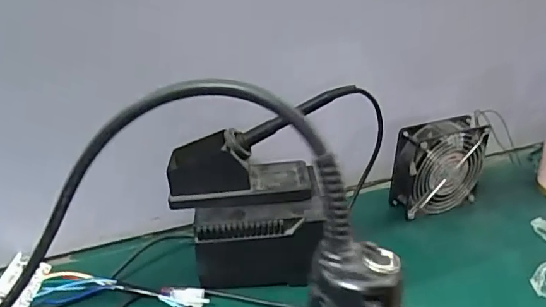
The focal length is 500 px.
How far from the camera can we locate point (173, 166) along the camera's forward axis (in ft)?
1.752

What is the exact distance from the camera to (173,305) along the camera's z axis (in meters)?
0.515

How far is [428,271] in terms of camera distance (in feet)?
1.853

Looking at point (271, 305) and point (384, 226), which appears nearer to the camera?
point (271, 305)

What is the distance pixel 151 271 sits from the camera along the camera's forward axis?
577 millimetres

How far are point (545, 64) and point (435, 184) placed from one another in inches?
10.61

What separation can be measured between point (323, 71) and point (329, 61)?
19 mm

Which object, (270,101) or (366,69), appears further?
(366,69)

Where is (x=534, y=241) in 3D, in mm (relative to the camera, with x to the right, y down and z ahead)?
(327, 110, 626)

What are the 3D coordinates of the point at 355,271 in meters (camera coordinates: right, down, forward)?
(0.033, 0.047, 0.200)

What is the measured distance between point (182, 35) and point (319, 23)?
0.490 feet

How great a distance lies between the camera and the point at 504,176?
72.8 centimetres

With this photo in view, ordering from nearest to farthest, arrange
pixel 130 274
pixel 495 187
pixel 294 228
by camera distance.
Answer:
pixel 294 228
pixel 130 274
pixel 495 187

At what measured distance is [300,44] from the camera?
57.2 cm

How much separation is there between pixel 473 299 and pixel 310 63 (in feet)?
1.079

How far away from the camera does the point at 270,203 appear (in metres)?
0.539

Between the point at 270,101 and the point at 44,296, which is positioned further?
the point at 44,296

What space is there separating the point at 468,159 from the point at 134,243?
0.440 meters

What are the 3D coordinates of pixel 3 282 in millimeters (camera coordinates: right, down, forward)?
(-283, 136, 523)

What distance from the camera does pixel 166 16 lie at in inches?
20.18

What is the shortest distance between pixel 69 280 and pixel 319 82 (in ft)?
1.248

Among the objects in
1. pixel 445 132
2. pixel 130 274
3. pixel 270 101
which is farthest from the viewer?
pixel 445 132

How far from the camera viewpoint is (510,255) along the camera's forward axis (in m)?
0.597
